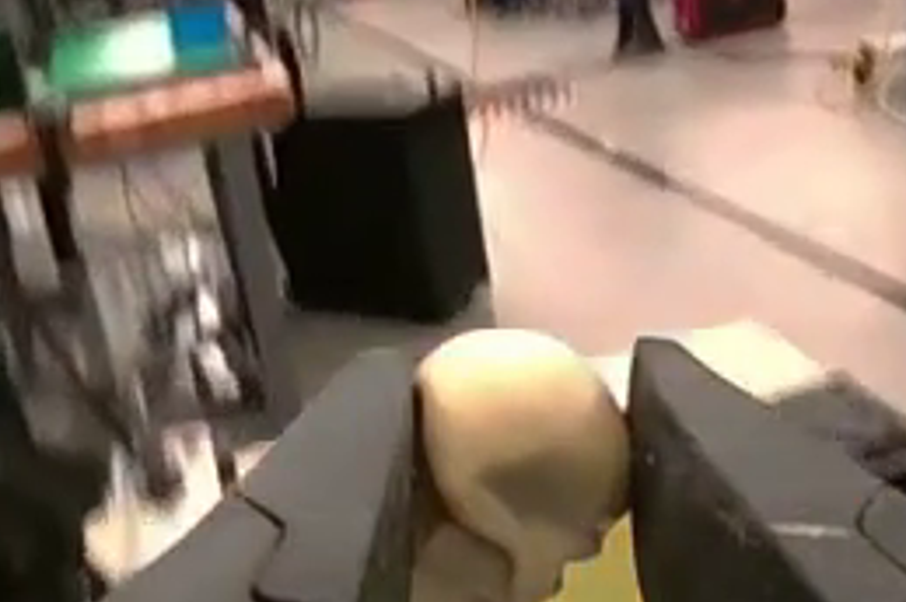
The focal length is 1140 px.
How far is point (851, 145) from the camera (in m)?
3.592
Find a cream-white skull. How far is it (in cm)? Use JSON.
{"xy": [526, 435], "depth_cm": 9.7}
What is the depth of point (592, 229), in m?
3.244
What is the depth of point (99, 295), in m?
2.725
